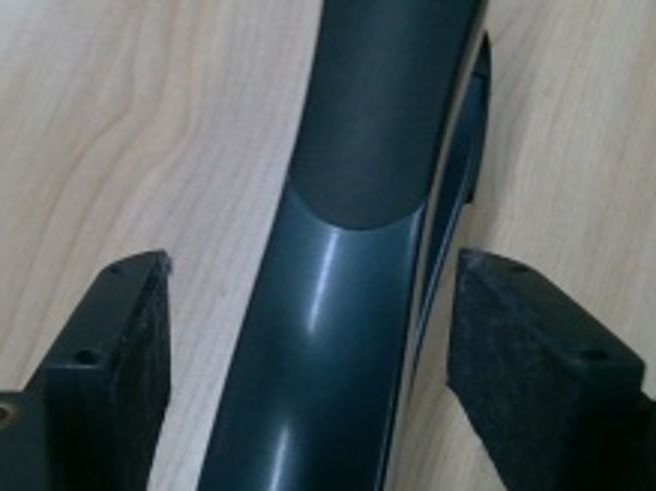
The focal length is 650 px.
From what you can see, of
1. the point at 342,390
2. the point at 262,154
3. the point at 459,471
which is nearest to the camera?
the point at 342,390

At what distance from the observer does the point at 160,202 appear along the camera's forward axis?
227 millimetres

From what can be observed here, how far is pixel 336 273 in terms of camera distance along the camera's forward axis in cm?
12.5

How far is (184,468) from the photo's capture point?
0.202 m

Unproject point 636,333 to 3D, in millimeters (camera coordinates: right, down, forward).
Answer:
(90, 26, 203)

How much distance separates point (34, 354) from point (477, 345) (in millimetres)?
173

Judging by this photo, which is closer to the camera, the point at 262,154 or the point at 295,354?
the point at 295,354

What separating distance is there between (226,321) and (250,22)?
113 millimetres

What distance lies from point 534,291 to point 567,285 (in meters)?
0.127

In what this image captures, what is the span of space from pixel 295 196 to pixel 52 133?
0.492ft

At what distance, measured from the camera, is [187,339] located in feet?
0.699

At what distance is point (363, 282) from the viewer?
0.125m

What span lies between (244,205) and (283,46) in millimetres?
62

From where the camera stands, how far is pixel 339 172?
128 mm

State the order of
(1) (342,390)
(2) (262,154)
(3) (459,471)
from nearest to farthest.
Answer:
(1) (342,390)
(3) (459,471)
(2) (262,154)

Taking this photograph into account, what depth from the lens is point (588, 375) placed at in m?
0.073

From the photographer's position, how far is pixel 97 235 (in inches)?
8.88

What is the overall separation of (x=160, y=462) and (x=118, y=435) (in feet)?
0.465

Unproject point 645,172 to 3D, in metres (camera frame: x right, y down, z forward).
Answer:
(0.098, -0.023, 0.216)

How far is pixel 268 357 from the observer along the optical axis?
125 mm

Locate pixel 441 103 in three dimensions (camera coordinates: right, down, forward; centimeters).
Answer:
(2.1, -2.7, 12.9)

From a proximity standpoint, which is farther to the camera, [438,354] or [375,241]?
[438,354]

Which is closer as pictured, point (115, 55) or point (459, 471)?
point (459, 471)
